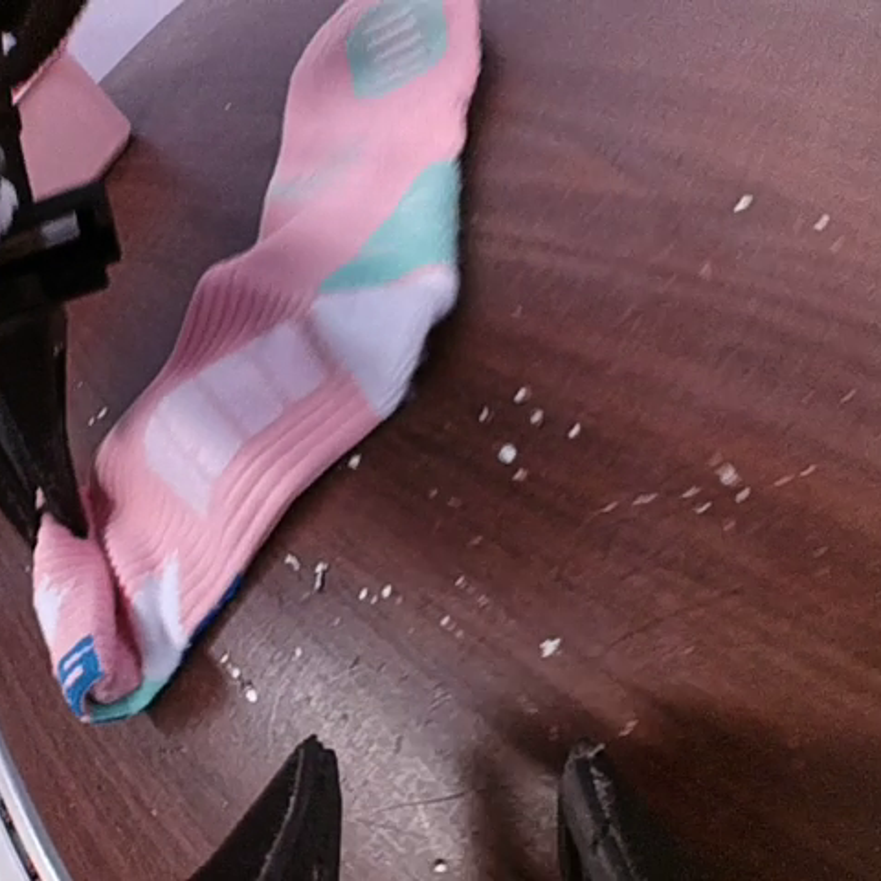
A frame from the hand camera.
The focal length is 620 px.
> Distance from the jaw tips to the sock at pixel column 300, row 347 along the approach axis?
11cm.
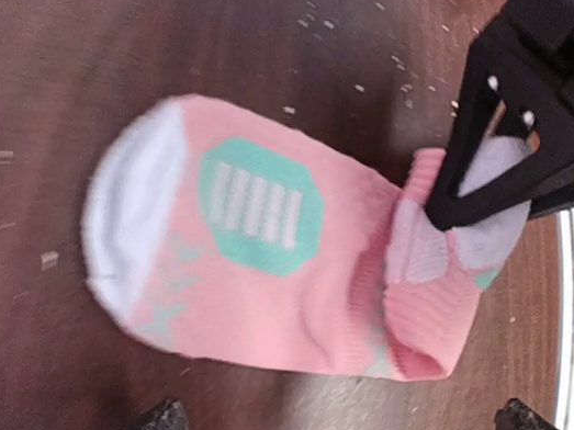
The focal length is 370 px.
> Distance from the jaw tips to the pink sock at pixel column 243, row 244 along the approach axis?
5cm.
